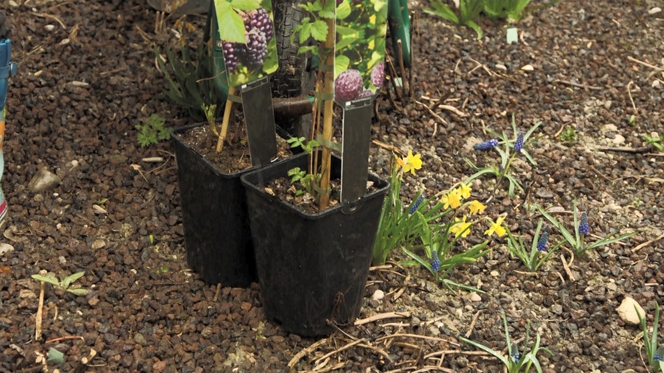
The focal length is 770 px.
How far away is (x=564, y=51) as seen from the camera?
377cm

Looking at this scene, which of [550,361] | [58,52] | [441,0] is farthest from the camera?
[441,0]

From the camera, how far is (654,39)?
3959 millimetres

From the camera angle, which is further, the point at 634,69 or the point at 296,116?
the point at 634,69

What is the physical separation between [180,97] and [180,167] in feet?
2.26

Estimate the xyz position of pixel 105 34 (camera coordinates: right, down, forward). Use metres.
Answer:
(-0.99, -0.66, 3.35)

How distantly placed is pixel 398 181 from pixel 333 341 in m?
0.61

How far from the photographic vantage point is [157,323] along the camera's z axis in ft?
7.39

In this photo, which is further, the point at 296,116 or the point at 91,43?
the point at 91,43

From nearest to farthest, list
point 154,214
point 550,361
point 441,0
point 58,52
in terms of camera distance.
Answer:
point 550,361, point 154,214, point 58,52, point 441,0

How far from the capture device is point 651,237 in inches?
108

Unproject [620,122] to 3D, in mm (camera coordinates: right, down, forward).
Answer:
(1271, -281, 3369)

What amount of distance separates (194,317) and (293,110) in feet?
2.36

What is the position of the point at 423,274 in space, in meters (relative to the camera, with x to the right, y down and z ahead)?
(0.30, 0.29, 2.53)

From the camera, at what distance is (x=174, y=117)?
3006mm

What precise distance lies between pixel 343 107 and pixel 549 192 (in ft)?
4.34

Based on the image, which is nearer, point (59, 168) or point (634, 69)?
point (59, 168)

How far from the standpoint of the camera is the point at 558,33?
3.88m

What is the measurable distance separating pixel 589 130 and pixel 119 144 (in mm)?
1959

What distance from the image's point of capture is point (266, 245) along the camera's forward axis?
212cm

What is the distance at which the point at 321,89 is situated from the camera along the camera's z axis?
6.63 feet

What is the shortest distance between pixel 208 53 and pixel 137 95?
37 cm

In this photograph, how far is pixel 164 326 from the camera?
225 centimetres
